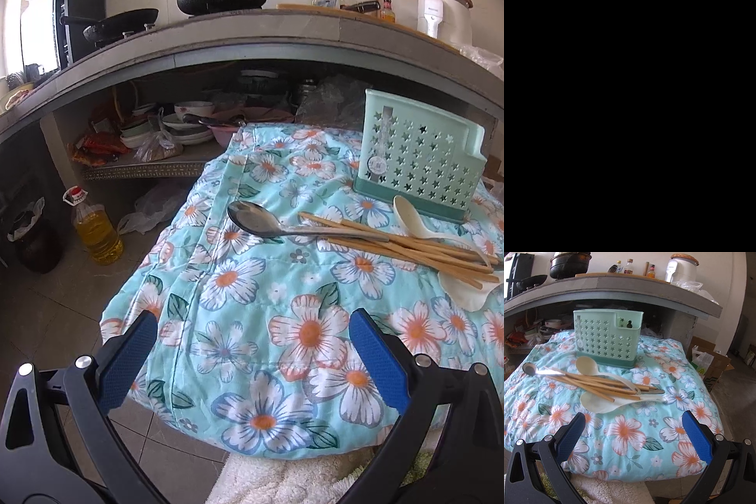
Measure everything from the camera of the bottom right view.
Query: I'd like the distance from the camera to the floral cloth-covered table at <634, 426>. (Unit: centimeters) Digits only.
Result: 18.9
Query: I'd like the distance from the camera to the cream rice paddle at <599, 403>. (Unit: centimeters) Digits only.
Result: 21.6
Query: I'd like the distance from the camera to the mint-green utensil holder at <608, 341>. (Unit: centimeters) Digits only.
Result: 27.4
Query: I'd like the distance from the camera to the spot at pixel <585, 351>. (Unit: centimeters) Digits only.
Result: 31.0
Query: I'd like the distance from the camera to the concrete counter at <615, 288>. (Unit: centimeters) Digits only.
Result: 39.5
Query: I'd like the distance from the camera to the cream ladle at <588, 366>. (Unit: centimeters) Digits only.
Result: 28.2
